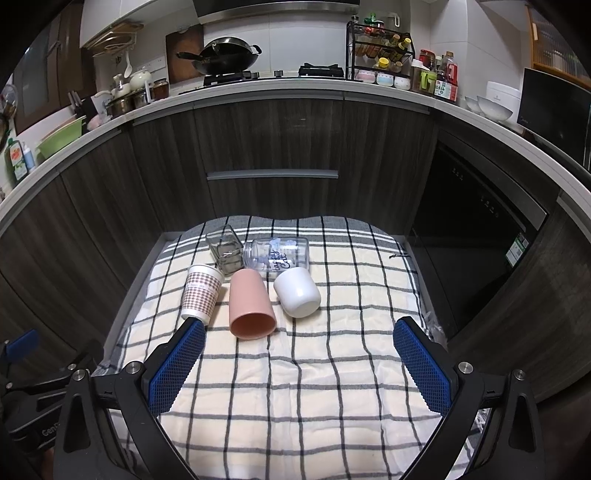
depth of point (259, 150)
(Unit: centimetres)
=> 85.8 cm
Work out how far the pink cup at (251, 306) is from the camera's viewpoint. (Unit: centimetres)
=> 31.9 cm
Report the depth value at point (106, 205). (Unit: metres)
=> 0.699 m
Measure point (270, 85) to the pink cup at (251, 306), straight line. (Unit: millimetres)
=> 760 mm
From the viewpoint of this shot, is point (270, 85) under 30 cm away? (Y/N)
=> N
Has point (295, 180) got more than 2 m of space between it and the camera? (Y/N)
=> N
